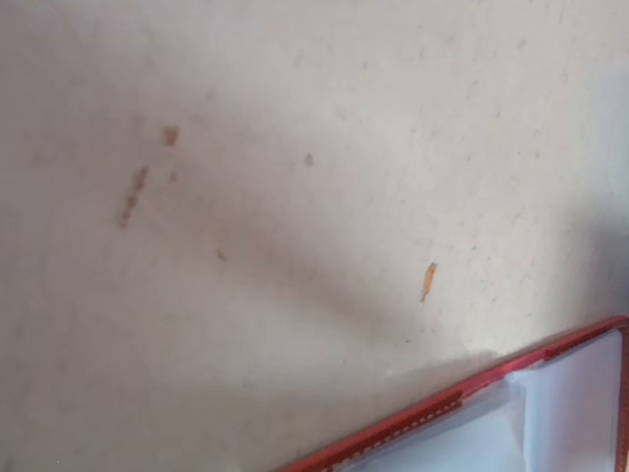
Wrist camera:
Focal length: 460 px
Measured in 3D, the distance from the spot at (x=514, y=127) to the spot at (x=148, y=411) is 111 millimetres.
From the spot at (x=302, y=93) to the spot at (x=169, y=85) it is 24 millimetres.
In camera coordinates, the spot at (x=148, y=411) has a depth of 86 millimetres.
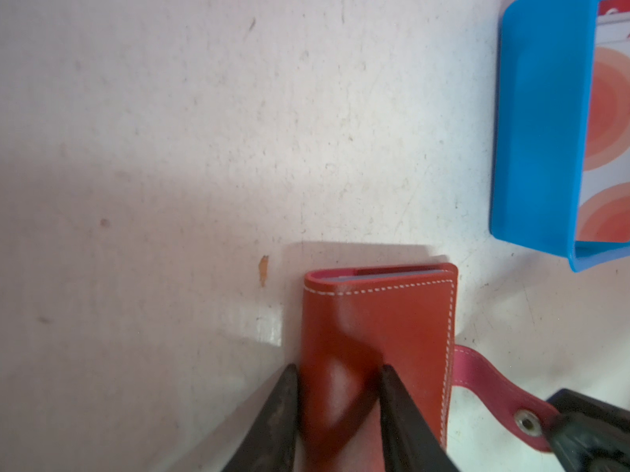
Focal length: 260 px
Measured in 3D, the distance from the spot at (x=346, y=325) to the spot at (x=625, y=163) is 149 millimetres.
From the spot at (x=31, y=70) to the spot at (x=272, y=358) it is 94 millimetres.
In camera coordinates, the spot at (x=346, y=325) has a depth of 85 millimetres.
